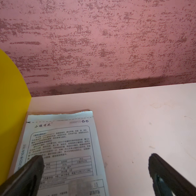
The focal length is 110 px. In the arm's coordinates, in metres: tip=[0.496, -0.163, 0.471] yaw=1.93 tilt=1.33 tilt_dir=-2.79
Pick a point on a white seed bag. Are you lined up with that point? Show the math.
White seed bag: pixel (61, 144)
Going straight down, the gripper lands at: (93, 177)
Error right in the image: about -0.043 m
Error up in the image: about 0.034 m
Image right, in the arm's axes = (cos(yaw), sin(yaw)) = (cos(1.93), sin(1.93)) = (-0.352, 0.936)
Image up, in the arm's axes = (-sin(yaw), cos(yaw)) = (-0.936, -0.352)
Move = error right * image right + error up * image up = -0.043 * (-0.352, 0.936) + 0.034 * (-0.936, -0.352) = (-0.017, -0.052) m
Goal = tip + move = (0.496, -0.163) + (-0.017, -0.052) = (0.479, -0.215) m
Length of the move = sqrt((-0.017)^2 + (-0.052)^2) = 0.055 m
Lined up (within 0.02 m)? 0.055 >= 0.02, so no
